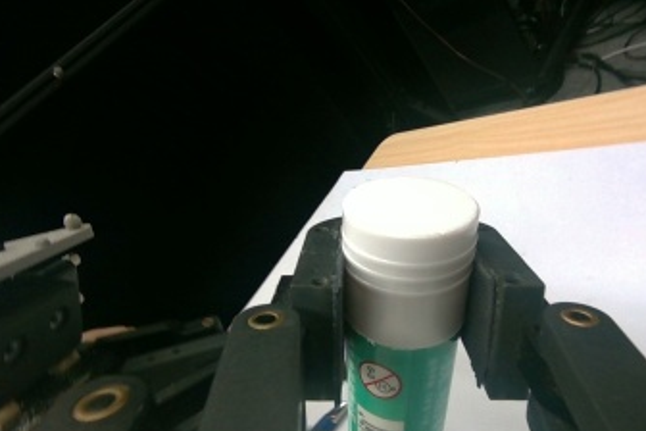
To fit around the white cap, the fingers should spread 2.4 centimeters.
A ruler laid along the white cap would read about 3.6 centimeters.
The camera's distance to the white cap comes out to 7.5 centimeters.
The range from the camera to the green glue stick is 9.1 centimeters.
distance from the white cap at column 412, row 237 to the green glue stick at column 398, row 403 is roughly 4.0 centimeters
